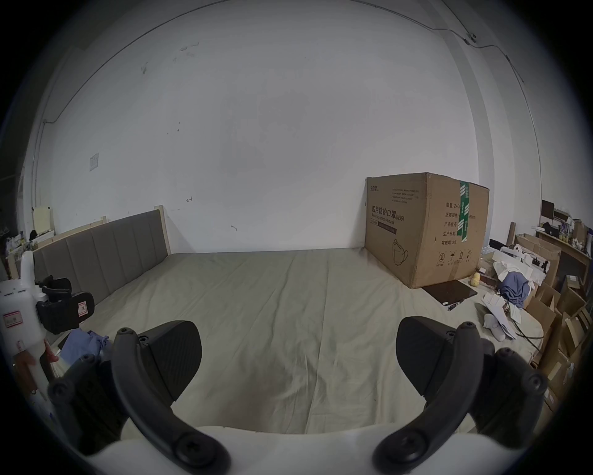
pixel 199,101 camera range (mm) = 904
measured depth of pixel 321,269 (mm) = 893
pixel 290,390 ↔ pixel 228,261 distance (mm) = 857
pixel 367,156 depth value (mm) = 1077
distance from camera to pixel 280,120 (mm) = 995
